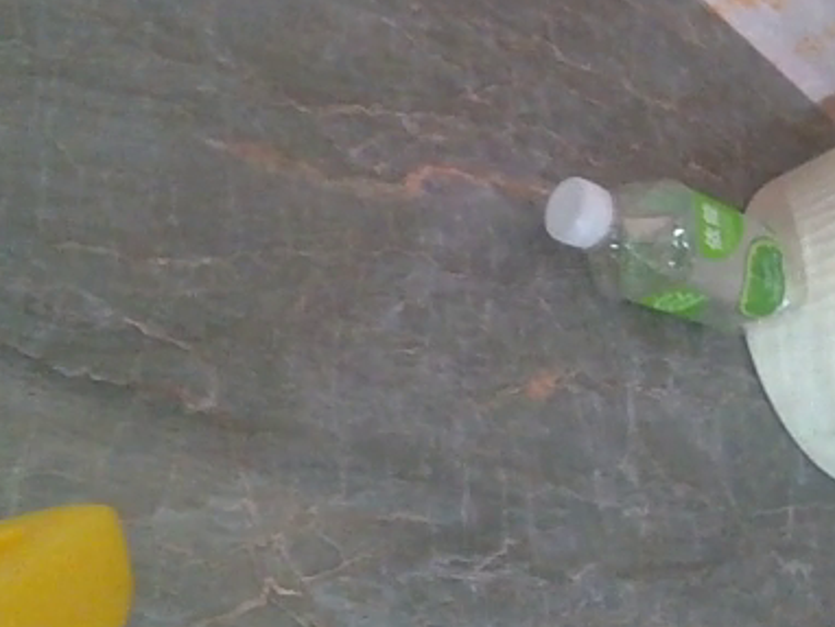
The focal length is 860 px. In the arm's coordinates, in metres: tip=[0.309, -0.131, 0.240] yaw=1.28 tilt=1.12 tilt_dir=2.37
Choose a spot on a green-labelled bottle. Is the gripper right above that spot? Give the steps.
Green-labelled bottle: at (689, 258)
Spot straight below the gripper: (10, 604)
Gap right in the image: about 0.250 m
Gap up in the image: about 0.161 m
Image right, in the arm's axes = (cos(yaw), sin(yaw)) = (cos(1.28), sin(1.28)) = (0.287, 0.958)
Image up, in the arm's axes = (-sin(yaw), cos(yaw)) = (-0.958, 0.287)
Move = gap right * image right + gap up * image up = 0.250 * (0.287, 0.958) + 0.161 * (-0.958, 0.287) = (-0.082, 0.286) m
New position = tip + move = (0.309, -0.131) + (-0.082, 0.286) = (0.227, 0.155) m
Distance to move = sqrt((-0.082)^2 + 0.286^2) = 0.298 m
Lined up (within 0.02 m)? 0.298 >= 0.02, so no
